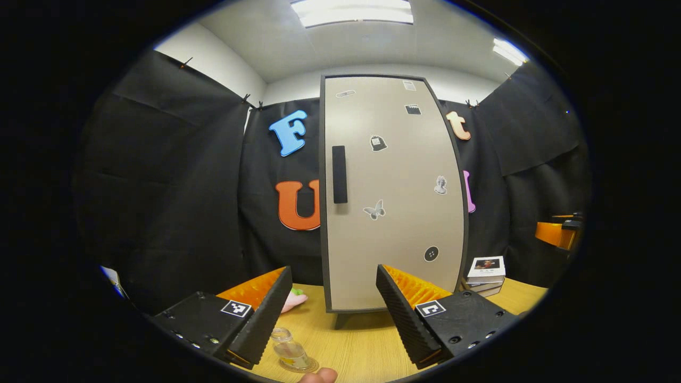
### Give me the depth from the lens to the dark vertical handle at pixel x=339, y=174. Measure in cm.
Roughly 39 centimetres

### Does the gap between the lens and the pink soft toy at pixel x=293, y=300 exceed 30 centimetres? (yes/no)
Yes

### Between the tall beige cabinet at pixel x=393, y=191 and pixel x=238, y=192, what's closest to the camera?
The tall beige cabinet at pixel x=393, y=191

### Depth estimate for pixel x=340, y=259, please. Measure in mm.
Roughly 369 millimetres

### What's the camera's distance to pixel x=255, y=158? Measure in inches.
Roughly 36 inches

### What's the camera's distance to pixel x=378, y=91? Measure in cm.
Roughly 43 centimetres

